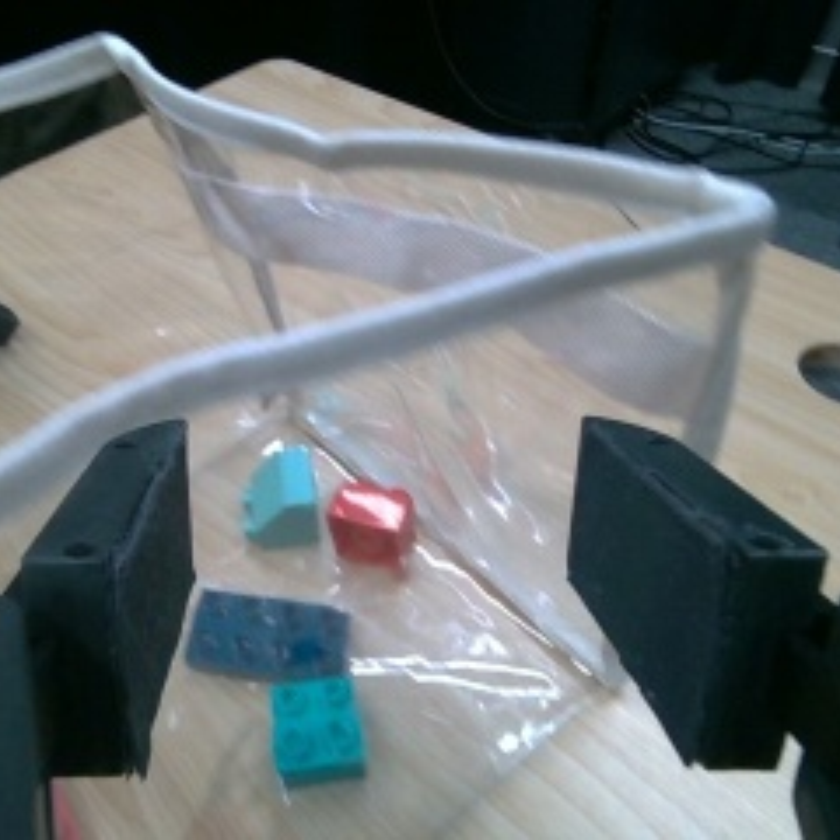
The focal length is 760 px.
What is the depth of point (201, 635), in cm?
30.3
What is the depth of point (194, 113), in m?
0.20
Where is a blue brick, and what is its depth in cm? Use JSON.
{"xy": [316, 712], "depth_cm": 27.2}
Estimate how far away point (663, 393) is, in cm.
17.7
